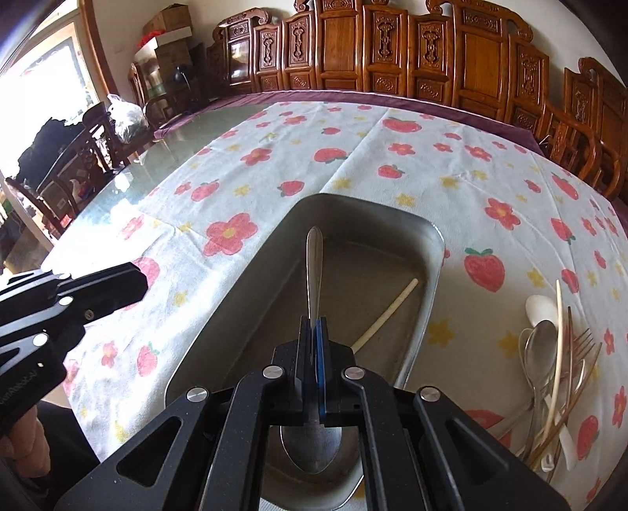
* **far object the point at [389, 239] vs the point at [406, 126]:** point at [406, 126]
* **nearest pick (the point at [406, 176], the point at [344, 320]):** point at [344, 320]
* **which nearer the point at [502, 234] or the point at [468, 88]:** point at [502, 234]
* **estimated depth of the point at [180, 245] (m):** 0.27
